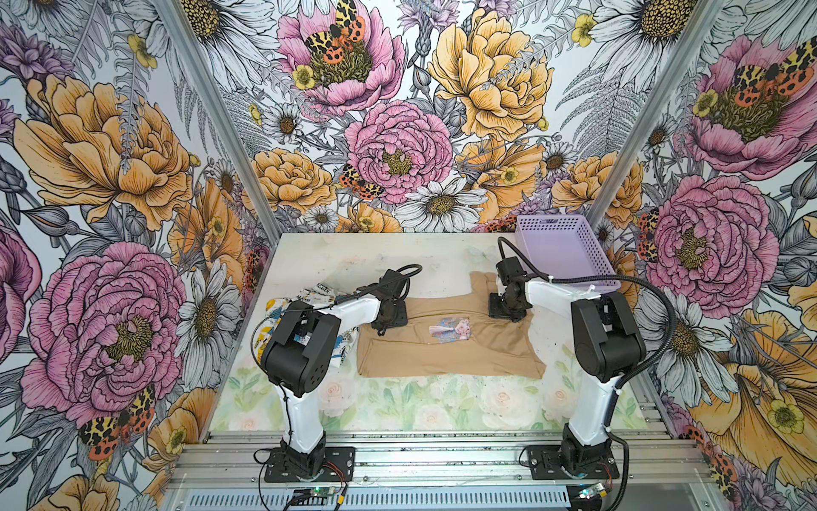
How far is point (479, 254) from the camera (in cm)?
118.8
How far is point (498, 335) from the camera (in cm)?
96.8
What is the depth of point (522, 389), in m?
0.866
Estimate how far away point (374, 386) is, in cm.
86.6
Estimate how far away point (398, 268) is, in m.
0.924
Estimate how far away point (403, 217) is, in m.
1.221
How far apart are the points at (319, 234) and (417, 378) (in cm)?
68.4
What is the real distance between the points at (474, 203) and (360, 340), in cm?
61.8
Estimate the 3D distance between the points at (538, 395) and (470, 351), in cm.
21.0
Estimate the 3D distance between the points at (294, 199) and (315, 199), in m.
0.076
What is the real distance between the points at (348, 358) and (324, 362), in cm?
40.3
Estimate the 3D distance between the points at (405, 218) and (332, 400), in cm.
67.2
